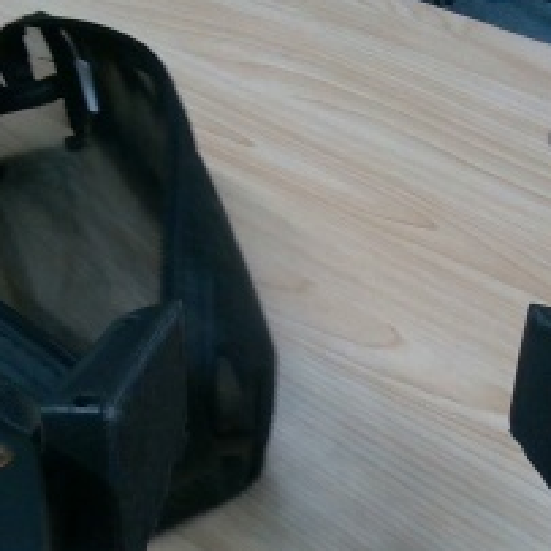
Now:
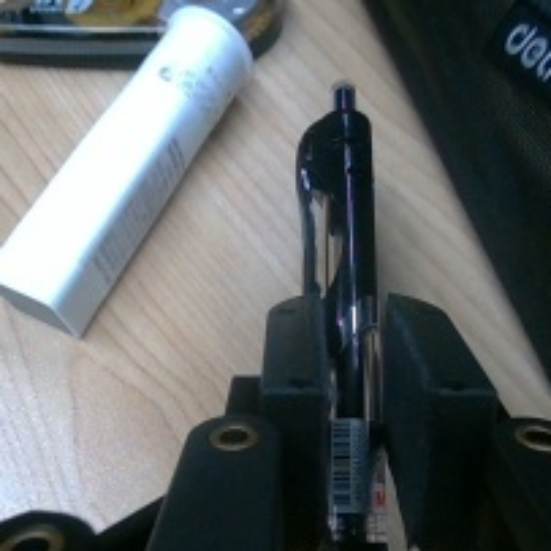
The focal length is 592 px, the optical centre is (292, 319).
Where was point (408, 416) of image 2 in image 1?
out of view
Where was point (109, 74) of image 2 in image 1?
out of view
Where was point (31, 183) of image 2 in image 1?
out of view
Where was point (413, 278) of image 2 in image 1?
out of view
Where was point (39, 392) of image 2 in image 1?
out of view
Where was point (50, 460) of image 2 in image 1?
out of view
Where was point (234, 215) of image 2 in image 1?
out of view
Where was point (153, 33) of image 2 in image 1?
out of view
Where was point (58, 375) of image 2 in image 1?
out of view
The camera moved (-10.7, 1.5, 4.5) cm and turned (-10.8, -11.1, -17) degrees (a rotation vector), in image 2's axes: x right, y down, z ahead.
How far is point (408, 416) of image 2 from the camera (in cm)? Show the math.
In image 1: out of view, so can't triangulate
Depth: about 8.4 cm
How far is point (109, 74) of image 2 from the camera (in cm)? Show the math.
In image 1: out of view, so can't triangulate
Depth: about 18.1 cm
